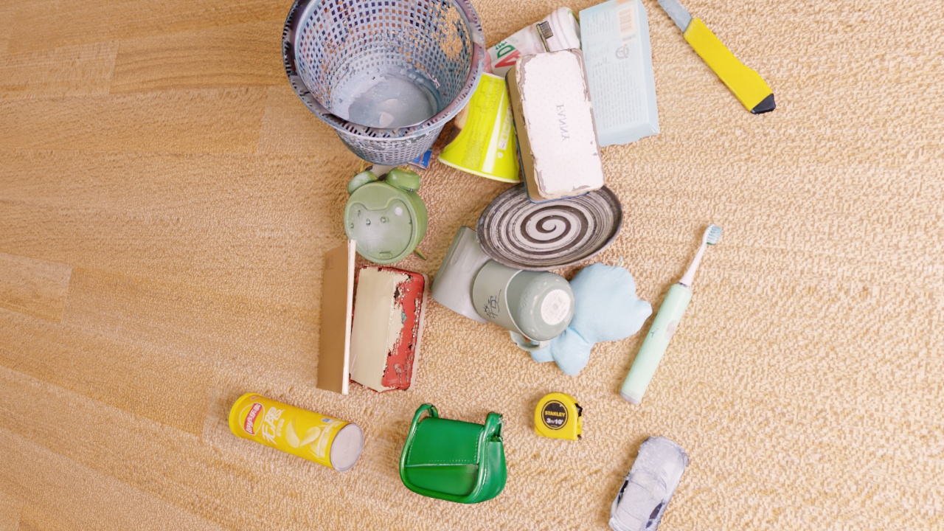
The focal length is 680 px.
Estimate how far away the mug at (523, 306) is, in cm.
81.1
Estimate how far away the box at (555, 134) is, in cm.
79.8
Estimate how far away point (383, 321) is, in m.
0.89
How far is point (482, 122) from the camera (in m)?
0.81
